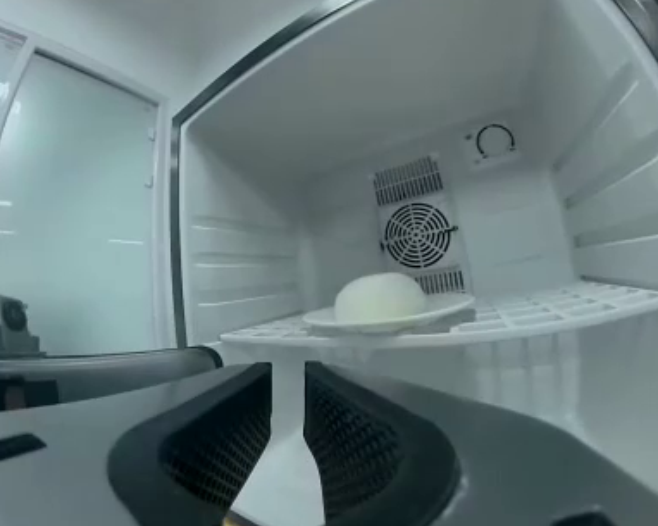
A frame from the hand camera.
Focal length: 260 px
i need the depth for the spot at (321, 338)
(Unit: cm) Answer: ~20.1 cm
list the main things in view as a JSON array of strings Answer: ["gripper jaws", "white rounded object", "white plate", "white grid shelf", "round fan grille", "open white fridge-like compartment", "frosted glass panel"]
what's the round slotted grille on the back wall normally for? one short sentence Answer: It lets air through while keeping things away from the fan behind it.
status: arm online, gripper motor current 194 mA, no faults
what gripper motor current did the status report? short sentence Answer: The gripper motor current is 194 mA.
How far does the fan at (419, 233) lie from the point of view of this shot (cm)? Answer: ~32.1 cm
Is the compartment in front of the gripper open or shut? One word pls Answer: Open
